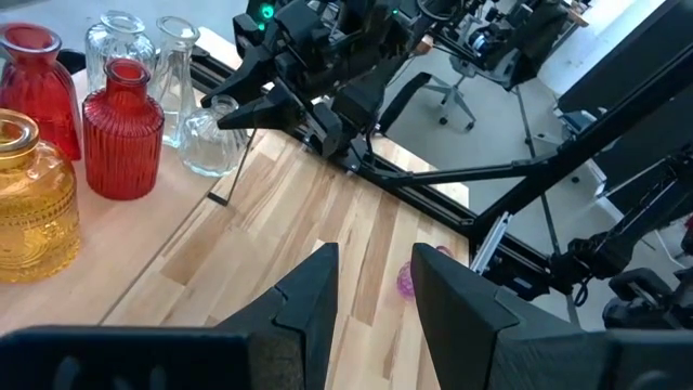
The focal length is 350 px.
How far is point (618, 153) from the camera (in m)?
3.643
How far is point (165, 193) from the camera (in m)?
0.352
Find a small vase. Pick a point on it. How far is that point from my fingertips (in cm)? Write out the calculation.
Where the fingertips would meet: at (381, 259), depth ≈ 11.0 cm
Small vase: at (212, 146), depth ≈ 38.2 cm
Ahead = object depth - fingertip depth = 38.2 - 11.0 = 27.2 cm
Right of the fingertips ≈ -15.9 cm
Down from the fingertips ≈ -7.5 cm
Distance = √(ahead² + right² + down²) = √(27.2² + (-15.9)² + (-7.5)²) = 32.4 cm
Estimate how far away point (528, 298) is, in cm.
84.3
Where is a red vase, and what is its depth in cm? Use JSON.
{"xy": [123, 114], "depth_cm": 27.8}
